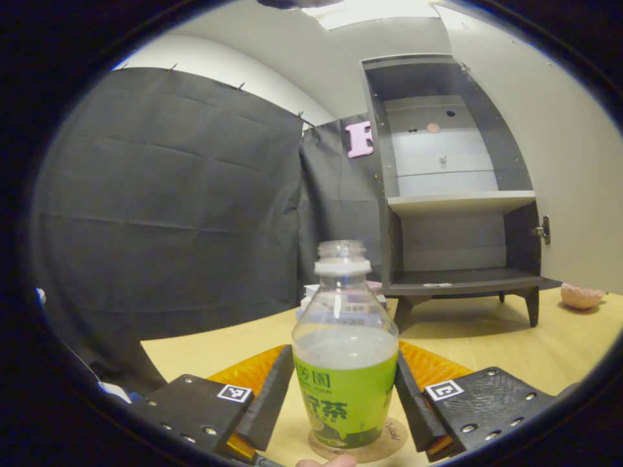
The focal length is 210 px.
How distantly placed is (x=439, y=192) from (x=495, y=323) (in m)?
0.485

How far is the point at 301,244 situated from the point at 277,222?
18.9cm

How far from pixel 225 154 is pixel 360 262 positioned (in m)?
1.098

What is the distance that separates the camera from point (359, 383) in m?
0.080

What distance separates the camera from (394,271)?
1.442ft

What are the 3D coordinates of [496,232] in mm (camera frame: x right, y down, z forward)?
(563, -4, 448)

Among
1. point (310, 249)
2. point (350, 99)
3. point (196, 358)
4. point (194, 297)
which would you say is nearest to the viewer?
point (196, 358)

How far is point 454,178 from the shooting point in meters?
0.541

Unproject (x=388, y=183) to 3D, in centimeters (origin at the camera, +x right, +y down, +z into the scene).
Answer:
(18.0, -13.5, 45.2)

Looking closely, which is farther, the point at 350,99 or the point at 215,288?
the point at 350,99

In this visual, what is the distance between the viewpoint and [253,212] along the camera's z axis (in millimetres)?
1038

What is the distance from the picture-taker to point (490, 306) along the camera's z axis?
435mm

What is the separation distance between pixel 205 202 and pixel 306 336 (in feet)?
3.116

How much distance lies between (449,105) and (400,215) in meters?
0.610

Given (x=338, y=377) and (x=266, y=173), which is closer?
(x=338, y=377)

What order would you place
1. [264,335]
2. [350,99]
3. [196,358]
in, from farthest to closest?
[350,99], [264,335], [196,358]

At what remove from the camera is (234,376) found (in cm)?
8.9

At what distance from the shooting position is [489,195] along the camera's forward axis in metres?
0.282

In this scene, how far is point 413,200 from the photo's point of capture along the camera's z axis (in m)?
0.365

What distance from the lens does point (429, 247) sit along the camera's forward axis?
1.868 feet

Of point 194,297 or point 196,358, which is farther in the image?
point 194,297

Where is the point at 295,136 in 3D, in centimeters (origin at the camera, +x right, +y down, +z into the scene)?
(-13.4, -80.6, 136.4)

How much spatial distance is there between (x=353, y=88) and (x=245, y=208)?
2373 millimetres
